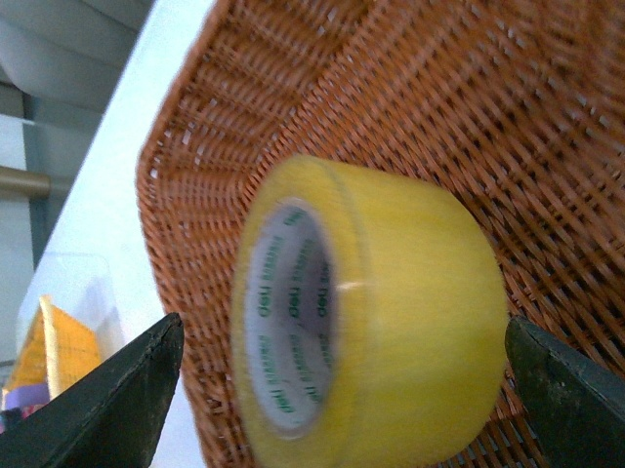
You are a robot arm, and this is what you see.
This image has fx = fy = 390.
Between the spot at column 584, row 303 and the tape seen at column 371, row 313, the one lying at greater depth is the spot at column 584, row 303.
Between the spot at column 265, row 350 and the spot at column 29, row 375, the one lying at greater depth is the spot at column 29, row 375.
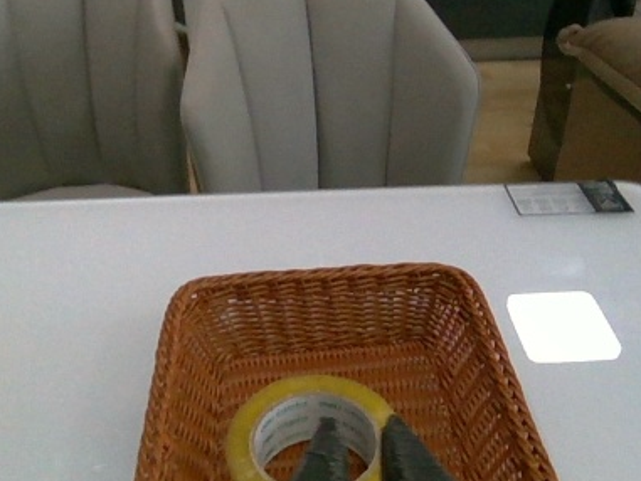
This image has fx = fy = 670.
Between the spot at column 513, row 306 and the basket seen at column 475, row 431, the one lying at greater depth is the spot at column 513, row 306.
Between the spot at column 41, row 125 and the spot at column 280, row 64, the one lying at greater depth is the spot at column 41, row 125.
